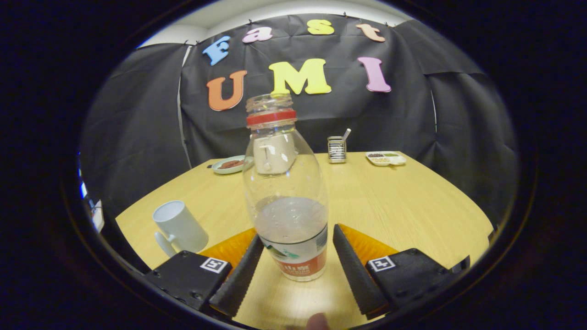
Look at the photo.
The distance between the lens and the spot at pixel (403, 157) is 493 mm.
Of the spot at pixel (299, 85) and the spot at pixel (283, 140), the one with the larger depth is the spot at pixel (299, 85).
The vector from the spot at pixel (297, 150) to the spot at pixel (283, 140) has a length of 11 mm.
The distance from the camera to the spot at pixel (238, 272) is 67 mm.
